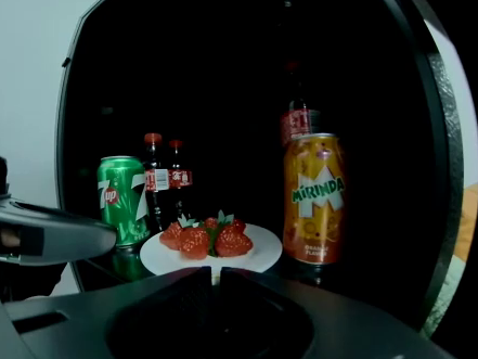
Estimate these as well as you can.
Exceeds 5 cm in width: the strawberry at (232, 244)? Format: JSON
Answer: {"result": false}
how far apart the dark bottle at (155, 168) and the orange can at (314, 161)
Give it in cm. Format: JSON
Answer: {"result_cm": 21.1}
Tell me the distance from the viewpoint to the orange can at (314, 161). Give it in cm. Format: JSON
Answer: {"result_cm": 11.5}
which one closer to camera, the green can at (119, 175) or the dark bottle at (155, 168)? Format: JSON
Answer: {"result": "green can"}
